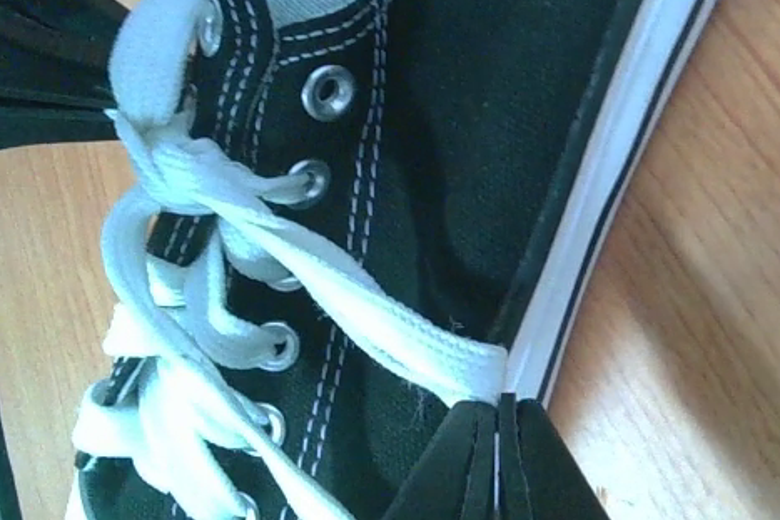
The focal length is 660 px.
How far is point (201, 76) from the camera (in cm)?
10.4
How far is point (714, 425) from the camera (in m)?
0.110
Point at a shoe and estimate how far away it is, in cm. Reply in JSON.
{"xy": [393, 92], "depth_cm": 11.2}
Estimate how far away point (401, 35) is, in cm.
11.1
